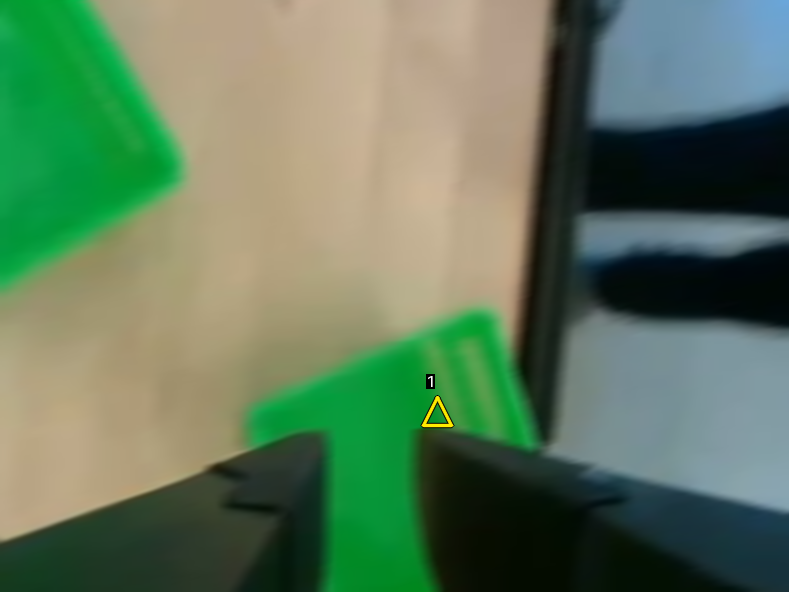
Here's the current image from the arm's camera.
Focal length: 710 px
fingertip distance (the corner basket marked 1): 226 millimeters
